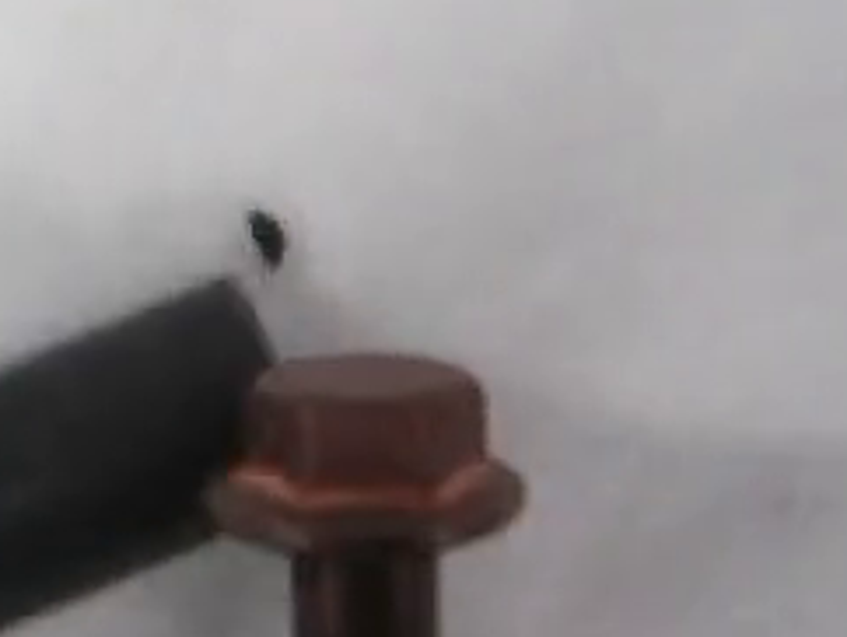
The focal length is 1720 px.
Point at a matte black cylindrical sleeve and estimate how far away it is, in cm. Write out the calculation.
Position in the image: (40, 481)
Edges: (13, 366), (107, 581)
Apparent size = sqrt((107 - 13)^2 + (581 - 366)^2) = 235 px
Physical size ≈ 1.8 cm
Depth = focal length * physical size / apparent size = 1720 * 1.8 / 235 = 13.2 cm
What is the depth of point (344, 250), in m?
0.138
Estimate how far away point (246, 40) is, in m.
0.136
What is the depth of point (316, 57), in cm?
13.7
